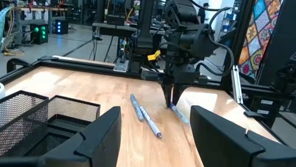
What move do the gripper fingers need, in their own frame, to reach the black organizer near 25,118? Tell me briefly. About 191 millimeters left, 115 millimeters down and 179 millimeters forward.
